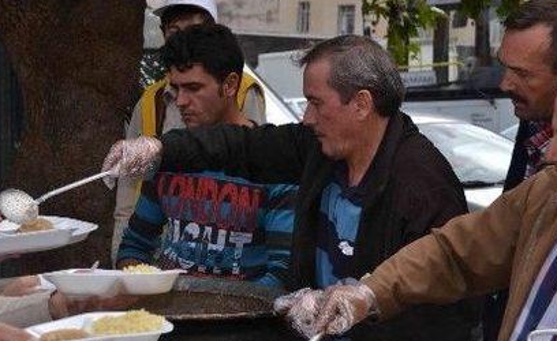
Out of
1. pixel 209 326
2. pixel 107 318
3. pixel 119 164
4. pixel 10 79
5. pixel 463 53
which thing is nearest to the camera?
pixel 107 318

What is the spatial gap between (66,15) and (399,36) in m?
3.28

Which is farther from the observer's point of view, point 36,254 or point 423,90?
point 423,90

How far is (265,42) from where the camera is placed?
24523mm

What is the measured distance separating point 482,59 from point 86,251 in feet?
37.9

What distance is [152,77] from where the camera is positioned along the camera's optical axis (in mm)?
11096

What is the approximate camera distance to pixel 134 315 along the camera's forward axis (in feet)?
11.8

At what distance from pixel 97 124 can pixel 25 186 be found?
43 cm

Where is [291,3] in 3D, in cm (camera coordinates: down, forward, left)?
(-500, 4951, -39)

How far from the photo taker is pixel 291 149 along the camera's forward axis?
523 cm

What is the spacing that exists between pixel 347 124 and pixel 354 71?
0.16m

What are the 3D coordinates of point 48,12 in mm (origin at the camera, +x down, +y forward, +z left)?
(-688, 7190, 1003)

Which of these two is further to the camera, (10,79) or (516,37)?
(10,79)

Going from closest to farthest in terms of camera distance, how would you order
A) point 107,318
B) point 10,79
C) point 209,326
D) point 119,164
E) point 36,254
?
1. point 107,318
2. point 209,326
3. point 119,164
4. point 36,254
5. point 10,79

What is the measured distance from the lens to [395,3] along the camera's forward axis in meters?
10.0

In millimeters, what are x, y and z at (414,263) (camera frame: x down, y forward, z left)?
(235, 4177, -341)

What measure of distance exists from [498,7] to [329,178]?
540 cm

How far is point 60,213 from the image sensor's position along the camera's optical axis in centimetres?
727

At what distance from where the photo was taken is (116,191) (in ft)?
22.5

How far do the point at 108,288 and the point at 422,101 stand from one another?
1452cm

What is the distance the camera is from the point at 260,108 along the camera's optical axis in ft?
20.9

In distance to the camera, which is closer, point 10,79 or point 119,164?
point 119,164

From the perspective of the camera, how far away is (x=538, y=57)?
512cm
